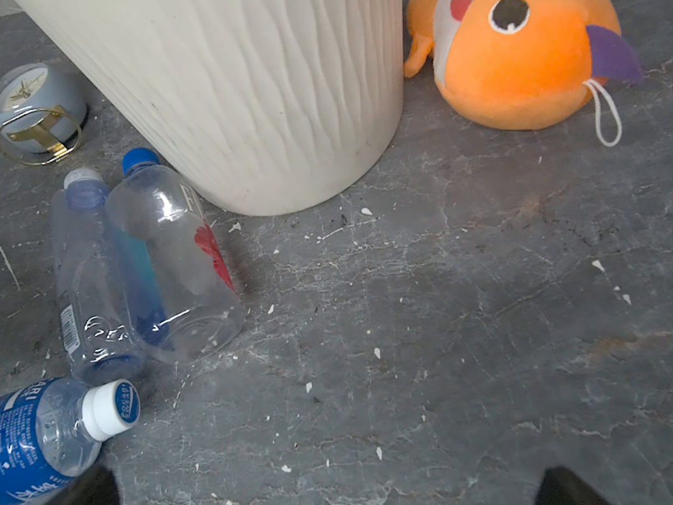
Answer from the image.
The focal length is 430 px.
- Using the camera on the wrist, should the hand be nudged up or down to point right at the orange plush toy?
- up
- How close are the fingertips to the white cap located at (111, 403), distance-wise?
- 0.220 m
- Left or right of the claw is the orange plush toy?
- right
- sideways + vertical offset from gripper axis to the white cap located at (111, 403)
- left: 0.131 m and down: 0.116 m
